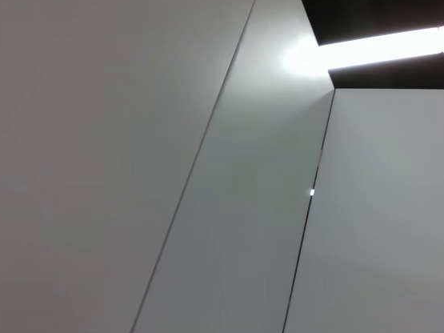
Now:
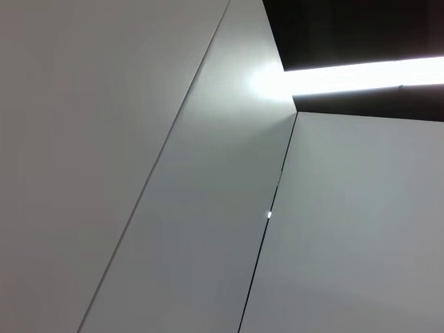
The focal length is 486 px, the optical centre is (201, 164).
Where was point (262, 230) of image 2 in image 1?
[305, 208]
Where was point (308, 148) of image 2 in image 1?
[348, 125]
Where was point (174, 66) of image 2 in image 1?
[209, 54]
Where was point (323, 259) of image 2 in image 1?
[368, 235]
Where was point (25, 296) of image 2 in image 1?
[86, 281]
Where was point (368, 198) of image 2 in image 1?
[412, 172]
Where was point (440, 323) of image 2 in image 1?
out of view
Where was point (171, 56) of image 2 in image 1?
[206, 45]
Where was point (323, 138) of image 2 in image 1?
[363, 114]
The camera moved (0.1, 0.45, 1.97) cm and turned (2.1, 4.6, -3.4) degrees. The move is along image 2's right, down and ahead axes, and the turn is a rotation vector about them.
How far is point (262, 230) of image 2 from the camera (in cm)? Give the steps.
Match in image 1: (305, 208)
Lens distortion: small
Without the rotation = (305, 208) rotated by (-2.1, -4.6, 3.4) degrees = (262, 230)
Shift in x = 262 - 262 = 0 px, too small to triangulate
Depth by eye ~ 100.5 cm
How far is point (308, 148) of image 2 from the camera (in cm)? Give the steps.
Match in image 1: (348, 125)
Lens distortion: small
Without the rotation = (348, 125) rotated by (-2.1, -4.6, 3.4) degrees = (308, 151)
Shift in y = 151 - 148 = 3 px, too small to triangulate
Depth by eye ~ 110.4 cm
